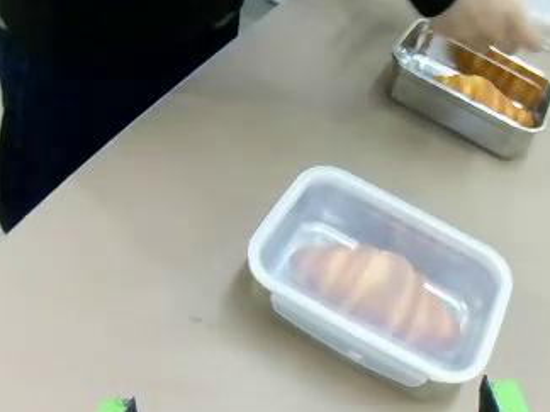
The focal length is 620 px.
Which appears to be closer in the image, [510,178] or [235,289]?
[235,289]

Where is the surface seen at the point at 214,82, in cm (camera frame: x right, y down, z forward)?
(-6.3, -13.0, 63.6)

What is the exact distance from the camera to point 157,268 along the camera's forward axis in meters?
0.479

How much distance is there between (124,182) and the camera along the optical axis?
20.85 inches

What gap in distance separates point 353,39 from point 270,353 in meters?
0.433

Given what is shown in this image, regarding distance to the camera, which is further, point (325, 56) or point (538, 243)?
point (325, 56)

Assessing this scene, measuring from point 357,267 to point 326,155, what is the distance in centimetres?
16.1

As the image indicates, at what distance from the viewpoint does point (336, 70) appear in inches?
27.05

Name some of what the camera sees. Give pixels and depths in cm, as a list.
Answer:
- lidded tub [379, 273]: 46.0 cm

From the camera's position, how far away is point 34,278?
45.3 centimetres

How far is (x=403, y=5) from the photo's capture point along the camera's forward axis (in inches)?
31.91

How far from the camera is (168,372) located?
0.426m

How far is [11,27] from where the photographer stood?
0.644 meters

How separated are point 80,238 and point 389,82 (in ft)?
1.285

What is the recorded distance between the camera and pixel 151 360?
430 millimetres

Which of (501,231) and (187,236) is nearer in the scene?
(187,236)

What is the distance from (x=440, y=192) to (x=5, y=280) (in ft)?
1.327

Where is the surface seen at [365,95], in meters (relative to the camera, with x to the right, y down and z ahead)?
(0.099, -0.121, 0.664)
